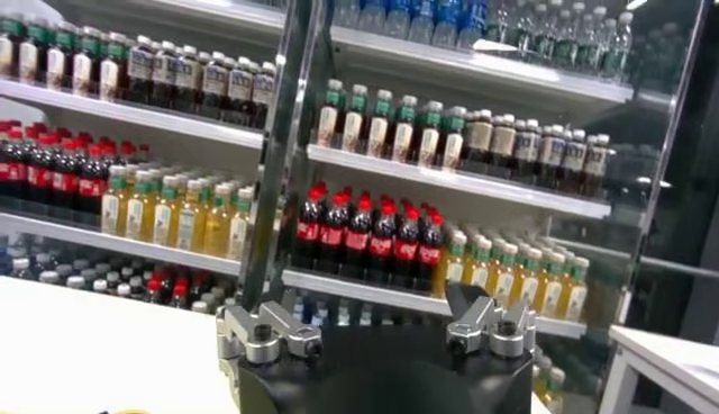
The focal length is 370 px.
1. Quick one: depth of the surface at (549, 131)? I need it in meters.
~1.054 meters
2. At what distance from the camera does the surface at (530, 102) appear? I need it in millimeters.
~1185 millimeters
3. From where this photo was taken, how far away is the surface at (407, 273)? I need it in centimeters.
~106.3 centimeters
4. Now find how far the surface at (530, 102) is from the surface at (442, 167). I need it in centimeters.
~39.6 centimeters
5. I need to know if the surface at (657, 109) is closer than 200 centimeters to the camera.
yes
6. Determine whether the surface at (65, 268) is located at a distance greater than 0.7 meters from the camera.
yes
